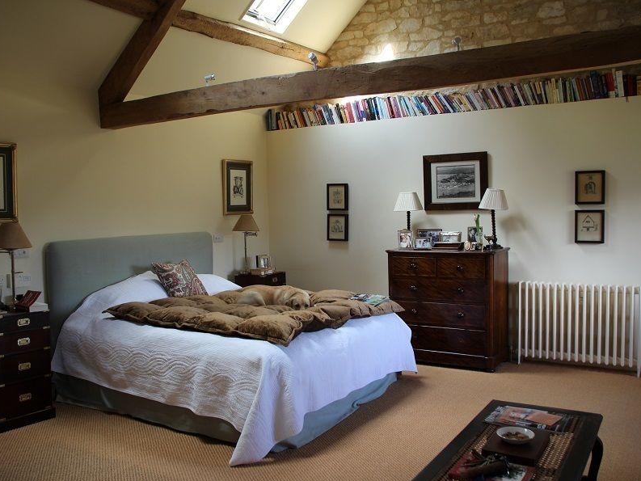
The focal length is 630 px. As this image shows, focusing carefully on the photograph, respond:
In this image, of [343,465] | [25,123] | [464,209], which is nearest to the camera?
[343,465]

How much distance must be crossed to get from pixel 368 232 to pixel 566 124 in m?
2.24

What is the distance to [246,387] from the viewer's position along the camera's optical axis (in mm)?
3785

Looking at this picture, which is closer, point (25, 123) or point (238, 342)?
point (238, 342)

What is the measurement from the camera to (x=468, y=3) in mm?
6510

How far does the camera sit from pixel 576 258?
582 centimetres

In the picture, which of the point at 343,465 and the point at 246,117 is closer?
the point at 343,465

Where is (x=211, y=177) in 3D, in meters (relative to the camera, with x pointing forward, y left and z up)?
(6.67, 1.16, 0.67)

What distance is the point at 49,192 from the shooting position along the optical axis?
5100mm

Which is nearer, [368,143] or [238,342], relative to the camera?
[238,342]

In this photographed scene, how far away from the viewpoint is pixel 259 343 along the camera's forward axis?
12.9 ft

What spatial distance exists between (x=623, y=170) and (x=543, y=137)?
0.74 meters

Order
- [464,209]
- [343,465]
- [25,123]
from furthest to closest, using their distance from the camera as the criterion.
1. [464,209]
2. [25,123]
3. [343,465]

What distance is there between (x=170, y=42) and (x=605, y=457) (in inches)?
185

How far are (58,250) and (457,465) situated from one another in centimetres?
373

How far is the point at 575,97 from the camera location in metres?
5.80

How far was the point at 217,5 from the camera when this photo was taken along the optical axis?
578 centimetres

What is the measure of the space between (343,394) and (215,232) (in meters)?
2.97

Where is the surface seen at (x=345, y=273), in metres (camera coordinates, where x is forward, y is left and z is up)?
(7.02, -0.28, -0.37)

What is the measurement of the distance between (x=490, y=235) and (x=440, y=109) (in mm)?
1358

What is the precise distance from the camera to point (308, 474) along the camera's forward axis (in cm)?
358

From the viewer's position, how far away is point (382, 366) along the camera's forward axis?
4845mm

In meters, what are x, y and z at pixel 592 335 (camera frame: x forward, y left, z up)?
(5.64, -2.41, -0.84)
